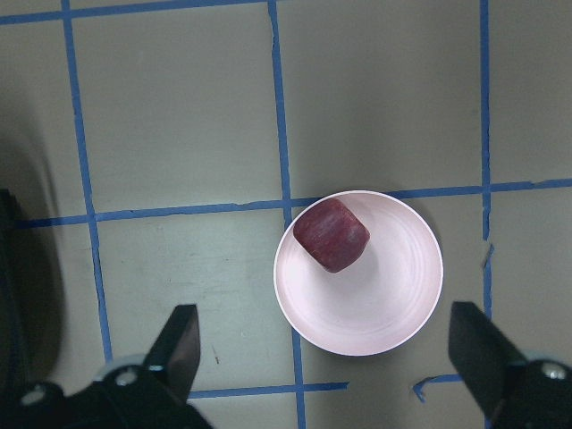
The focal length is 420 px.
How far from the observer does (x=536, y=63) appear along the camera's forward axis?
1.588ft

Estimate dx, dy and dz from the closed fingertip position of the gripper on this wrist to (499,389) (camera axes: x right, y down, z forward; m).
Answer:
(0.042, 0.007, -0.051)

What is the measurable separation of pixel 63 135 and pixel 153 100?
11.6 centimetres

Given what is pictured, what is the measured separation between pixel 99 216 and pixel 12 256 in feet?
0.400

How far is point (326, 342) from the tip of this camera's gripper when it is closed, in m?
0.369

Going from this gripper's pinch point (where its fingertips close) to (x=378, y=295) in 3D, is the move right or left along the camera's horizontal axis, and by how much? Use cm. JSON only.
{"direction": "right", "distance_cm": 9.3}

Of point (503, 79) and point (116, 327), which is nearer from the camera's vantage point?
point (503, 79)

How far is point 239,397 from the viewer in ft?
1.761

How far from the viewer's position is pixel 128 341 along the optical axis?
0.529 m

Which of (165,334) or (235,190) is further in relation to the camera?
(235,190)

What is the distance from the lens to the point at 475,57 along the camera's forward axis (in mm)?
484

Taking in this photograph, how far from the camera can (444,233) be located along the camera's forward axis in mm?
509

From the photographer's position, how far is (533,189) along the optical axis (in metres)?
0.501

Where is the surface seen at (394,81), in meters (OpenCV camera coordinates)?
(0.118, -0.153, 0.488)

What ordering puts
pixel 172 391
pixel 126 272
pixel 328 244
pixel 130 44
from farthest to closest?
pixel 126 272 → pixel 130 44 → pixel 328 244 → pixel 172 391

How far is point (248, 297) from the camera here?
0.521 meters

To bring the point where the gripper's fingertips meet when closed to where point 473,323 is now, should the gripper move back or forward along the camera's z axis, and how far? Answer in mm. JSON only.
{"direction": "back", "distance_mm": 32}

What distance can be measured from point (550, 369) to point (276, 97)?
0.437m

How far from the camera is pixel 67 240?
1.684 feet

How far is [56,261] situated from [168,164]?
0.187m

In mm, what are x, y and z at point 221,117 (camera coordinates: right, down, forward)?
(-85, -113, 495)

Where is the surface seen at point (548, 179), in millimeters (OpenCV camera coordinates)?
(305, -40, 500)

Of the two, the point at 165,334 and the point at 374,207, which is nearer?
the point at 165,334

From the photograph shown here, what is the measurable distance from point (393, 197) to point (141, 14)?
363 millimetres

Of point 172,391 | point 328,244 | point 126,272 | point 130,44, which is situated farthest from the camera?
point 126,272

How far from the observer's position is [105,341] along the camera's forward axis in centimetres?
52.9

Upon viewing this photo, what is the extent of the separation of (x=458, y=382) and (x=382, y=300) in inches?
5.84
